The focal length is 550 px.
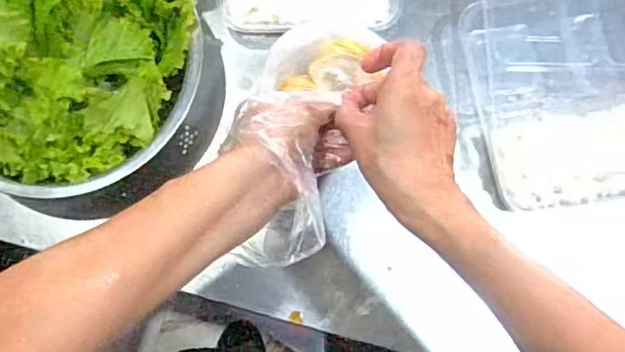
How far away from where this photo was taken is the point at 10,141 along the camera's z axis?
1.417 ft

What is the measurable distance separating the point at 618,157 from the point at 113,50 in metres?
0.481

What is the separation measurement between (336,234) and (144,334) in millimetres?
918

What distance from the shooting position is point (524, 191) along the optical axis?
1.749 feet

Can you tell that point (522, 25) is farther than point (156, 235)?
Yes

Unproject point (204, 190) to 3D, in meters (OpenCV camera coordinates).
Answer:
(-0.063, 0.008, 0.320)

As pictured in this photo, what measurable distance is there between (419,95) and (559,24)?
295 millimetres

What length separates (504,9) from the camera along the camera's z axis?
1.819ft

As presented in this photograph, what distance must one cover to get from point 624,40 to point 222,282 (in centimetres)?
47.1

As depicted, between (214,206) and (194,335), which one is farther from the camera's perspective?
(194,335)

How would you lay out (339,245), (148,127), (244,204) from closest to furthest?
1. (244,204)
2. (148,127)
3. (339,245)

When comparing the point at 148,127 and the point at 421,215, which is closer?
the point at 421,215

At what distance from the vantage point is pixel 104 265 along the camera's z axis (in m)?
0.287

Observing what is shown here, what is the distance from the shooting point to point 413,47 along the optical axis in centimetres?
38.5

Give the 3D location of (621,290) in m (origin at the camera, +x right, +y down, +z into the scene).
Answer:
(0.281, 0.102, 0.536)

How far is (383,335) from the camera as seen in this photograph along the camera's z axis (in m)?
0.529

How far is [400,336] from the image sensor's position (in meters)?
0.530

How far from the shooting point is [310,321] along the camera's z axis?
1.699 feet

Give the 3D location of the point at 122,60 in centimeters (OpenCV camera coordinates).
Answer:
(-17.5, -10.6, 48.9)

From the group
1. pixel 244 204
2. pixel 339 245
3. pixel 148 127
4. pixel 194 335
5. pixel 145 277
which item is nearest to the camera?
pixel 145 277

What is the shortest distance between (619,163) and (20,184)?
21.27 inches

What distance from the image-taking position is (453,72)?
0.573m
